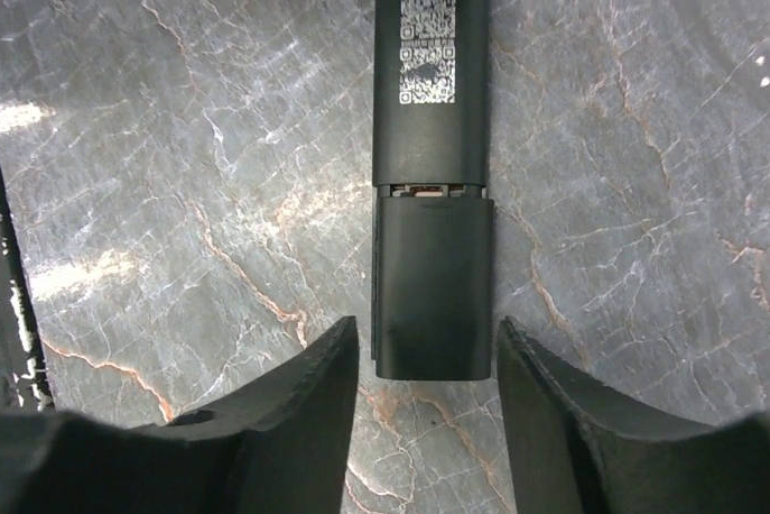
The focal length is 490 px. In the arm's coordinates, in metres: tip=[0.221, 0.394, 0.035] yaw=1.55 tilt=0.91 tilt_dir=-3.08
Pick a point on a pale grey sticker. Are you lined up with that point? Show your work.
Pale grey sticker: pixel (426, 30)
Where the gripper would land if it went straight down: (431, 321)
Error right in the picture: about -0.002 m
Error up in the picture: about 0.097 m
Picture right, in the arm's axes = (cos(yaw), sin(yaw)) = (cos(1.55), sin(1.55)) = (0.021, 1.000)
Picture up, in the arm's axes = (-sin(yaw), cos(yaw)) = (-1.000, 0.021)
Move = error right * picture right + error up * picture up = -0.002 * (0.021, 1.000) + 0.097 * (-1.000, 0.021) = (-0.097, 0.000) m
New position = tip + move = (0.221, 0.394) + (-0.097, 0.000) = (0.124, 0.394) m
Length of the move = sqrt((-0.097)^2 + 0.000^2) = 0.097 m
Lined up (within 0.02 m)? 0.097 >= 0.02, so no
